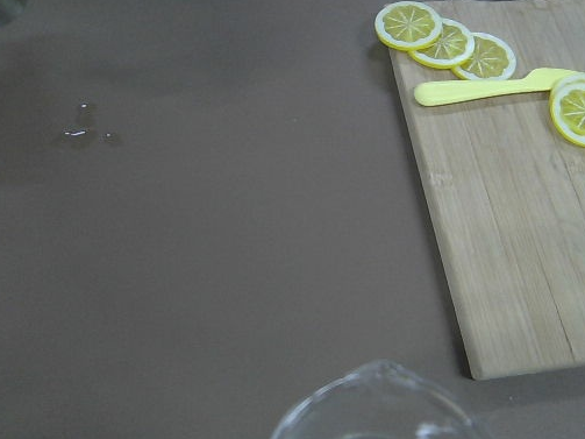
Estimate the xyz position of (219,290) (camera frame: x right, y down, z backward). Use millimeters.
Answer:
(-51, 49, -377)

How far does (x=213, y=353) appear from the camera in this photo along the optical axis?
357 mm

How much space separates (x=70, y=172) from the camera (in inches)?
16.53

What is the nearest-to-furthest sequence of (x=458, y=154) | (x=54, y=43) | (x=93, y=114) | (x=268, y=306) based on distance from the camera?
(x=268, y=306)
(x=458, y=154)
(x=93, y=114)
(x=54, y=43)

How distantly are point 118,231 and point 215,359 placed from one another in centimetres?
12.0

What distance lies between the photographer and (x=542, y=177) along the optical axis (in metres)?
0.40

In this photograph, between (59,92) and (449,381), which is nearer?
(449,381)

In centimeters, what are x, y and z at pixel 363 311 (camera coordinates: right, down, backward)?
(4.9, 6.3, -36.9)

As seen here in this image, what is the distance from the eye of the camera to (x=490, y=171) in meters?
0.40

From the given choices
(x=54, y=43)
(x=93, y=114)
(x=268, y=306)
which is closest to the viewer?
(x=268, y=306)

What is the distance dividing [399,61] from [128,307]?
29.0 centimetres

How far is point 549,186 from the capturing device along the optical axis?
1.291 ft

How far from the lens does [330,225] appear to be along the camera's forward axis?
0.40 m

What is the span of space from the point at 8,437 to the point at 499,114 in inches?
16.16

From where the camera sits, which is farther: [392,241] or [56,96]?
[56,96]

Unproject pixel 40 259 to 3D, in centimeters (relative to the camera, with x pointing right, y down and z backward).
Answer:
(-17.6, 2.8, -38.8)

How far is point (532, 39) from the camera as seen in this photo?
0.46m

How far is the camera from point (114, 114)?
0.45m

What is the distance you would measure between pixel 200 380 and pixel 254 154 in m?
0.18

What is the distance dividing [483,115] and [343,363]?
0.23 metres

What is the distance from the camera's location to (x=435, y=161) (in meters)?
0.41

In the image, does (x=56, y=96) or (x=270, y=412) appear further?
(x=56, y=96)

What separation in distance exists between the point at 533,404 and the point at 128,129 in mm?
358
